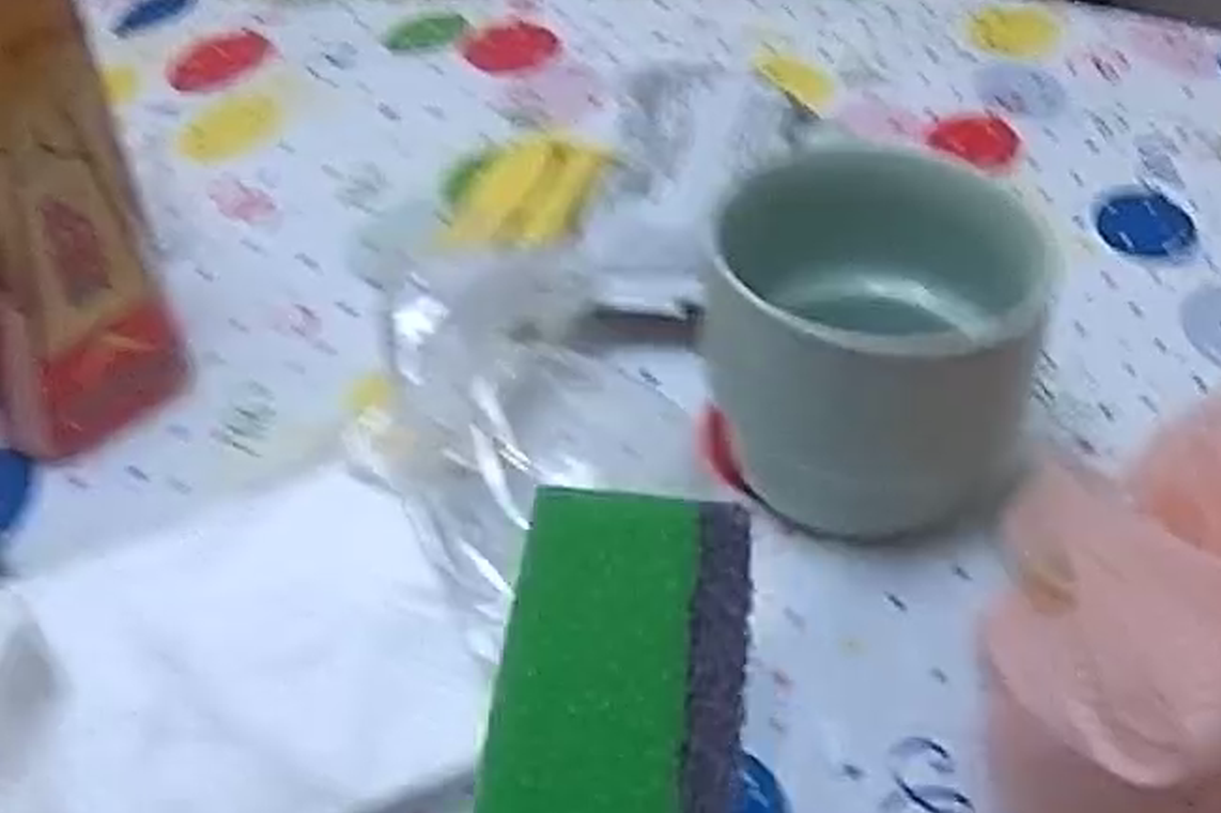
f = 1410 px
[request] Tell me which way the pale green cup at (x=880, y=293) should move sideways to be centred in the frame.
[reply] left
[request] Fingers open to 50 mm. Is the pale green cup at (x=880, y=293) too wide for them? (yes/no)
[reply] Yes.
